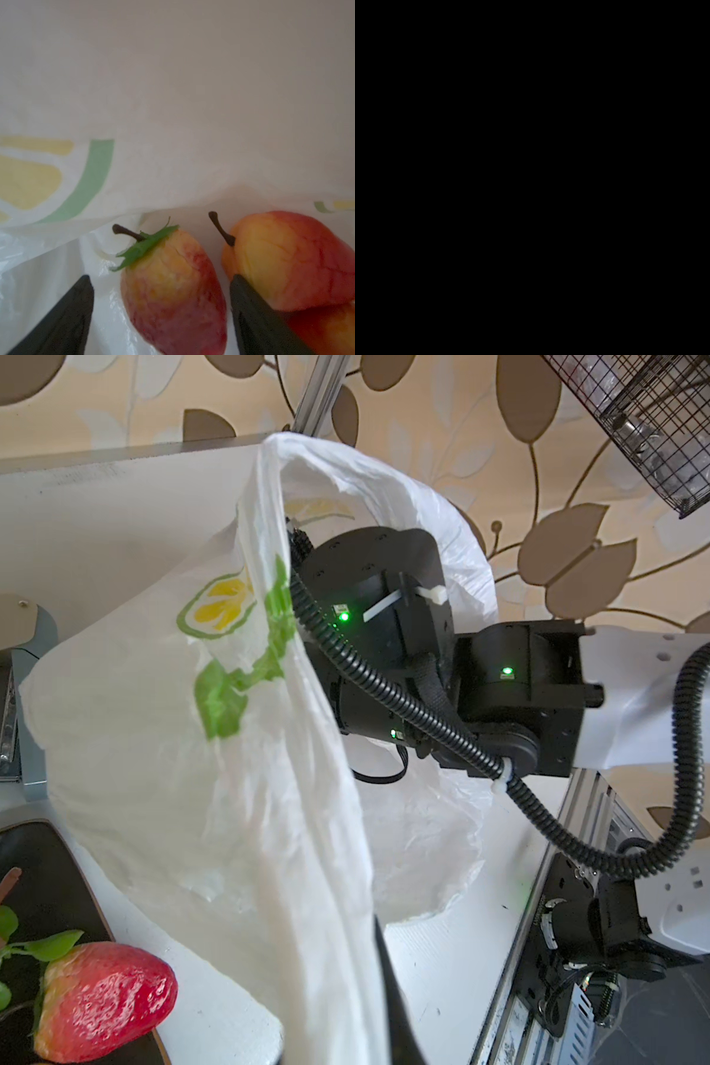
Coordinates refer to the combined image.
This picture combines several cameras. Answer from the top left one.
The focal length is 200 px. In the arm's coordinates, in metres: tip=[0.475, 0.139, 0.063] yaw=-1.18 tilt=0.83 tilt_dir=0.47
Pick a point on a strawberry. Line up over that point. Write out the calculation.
Strawberry: at (173, 294)
Spot straight below the gripper: (158, 285)
Error right in the picture ≈ 0.007 m
Error up in the picture ≈ -0.003 m
Picture right, in the arm's axes = (cos(yaw), sin(yaw)) = (cos(-1.18), sin(-1.18)) = (0.381, -0.925)
Picture up, in the arm's axes = (-sin(yaw), cos(yaw)) = (0.925, 0.381)
Move = error right × picture right + error up × picture up = 0.007 × (0.381, -0.925) + (-0.003) × (0.925, 0.381) = (0.000, -0.008) m
New position = tip + move = (0.475, 0.139) + (0.000, -0.008) = (0.475, 0.131) m
Length of the move = √(0.000² + (-0.008)²) = 0.008 m
Lined up to begin with (within 0.02 m)? 0.008 < 0.02, so yes
